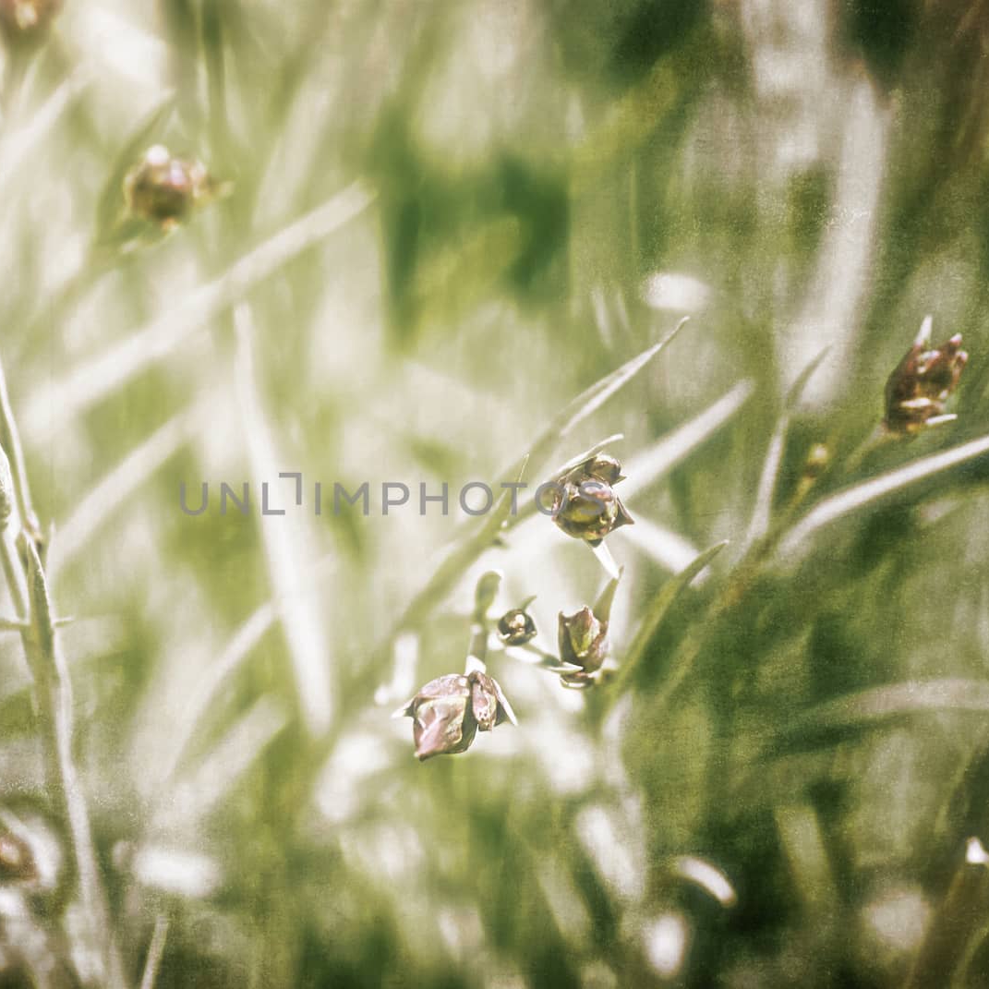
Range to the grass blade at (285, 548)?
5.6 cm
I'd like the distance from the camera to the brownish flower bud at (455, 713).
5.0 cm
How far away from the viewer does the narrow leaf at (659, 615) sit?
5.5 cm
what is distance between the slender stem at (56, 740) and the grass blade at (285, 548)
2.0 cm
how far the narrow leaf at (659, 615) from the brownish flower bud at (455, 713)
1.6 cm
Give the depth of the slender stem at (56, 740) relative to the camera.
5.5 cm
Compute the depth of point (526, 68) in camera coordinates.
5.3 cm
